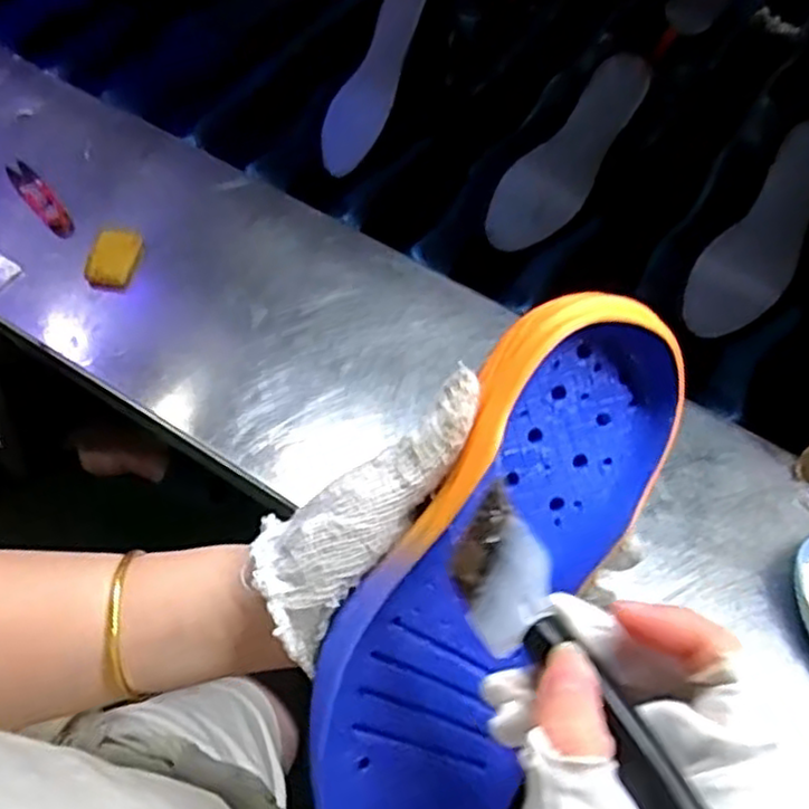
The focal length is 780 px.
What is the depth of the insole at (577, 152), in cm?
74.2
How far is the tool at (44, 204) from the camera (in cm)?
67.8
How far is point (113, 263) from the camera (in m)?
0.628
